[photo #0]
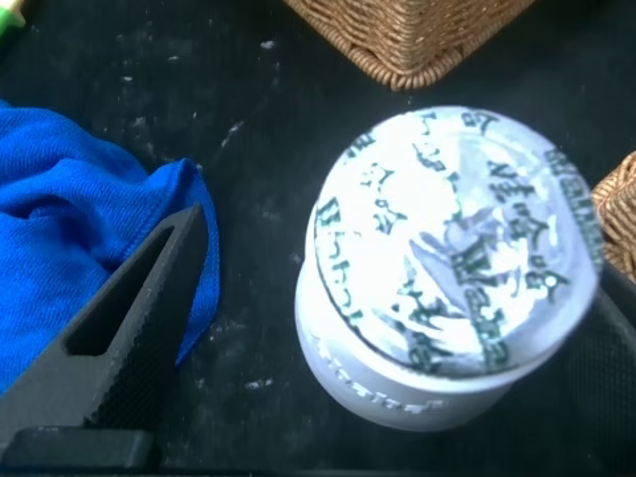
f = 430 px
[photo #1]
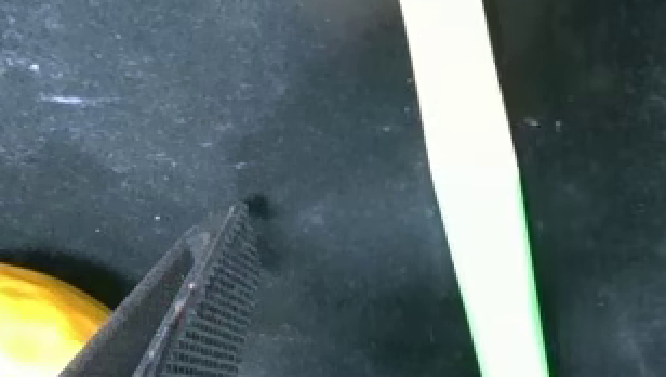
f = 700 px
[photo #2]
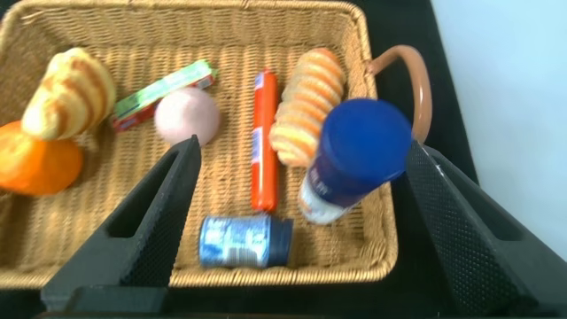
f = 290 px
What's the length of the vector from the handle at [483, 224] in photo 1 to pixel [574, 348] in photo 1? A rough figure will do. 45 millimetres
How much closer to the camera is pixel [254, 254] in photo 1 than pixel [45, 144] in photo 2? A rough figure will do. 140 millimetres
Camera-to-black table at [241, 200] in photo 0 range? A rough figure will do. 210 millimetres
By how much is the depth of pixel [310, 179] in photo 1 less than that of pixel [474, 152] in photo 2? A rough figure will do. 216 millimetres
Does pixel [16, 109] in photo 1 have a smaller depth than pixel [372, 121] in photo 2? Yep
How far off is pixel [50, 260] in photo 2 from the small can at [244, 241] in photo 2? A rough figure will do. 210 millimetres
